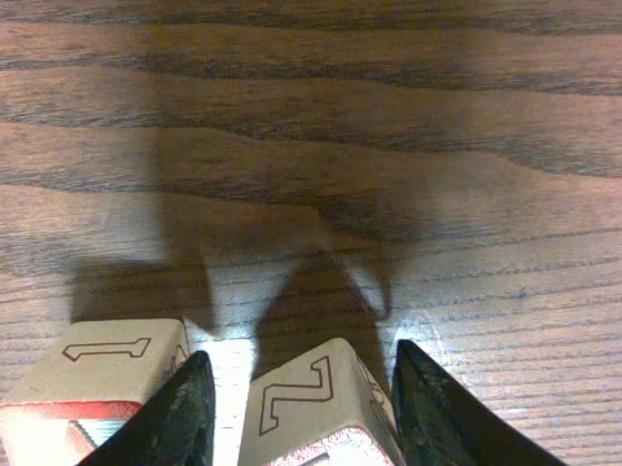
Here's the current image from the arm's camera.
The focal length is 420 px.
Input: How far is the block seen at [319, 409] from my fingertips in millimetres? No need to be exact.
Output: 9 mm
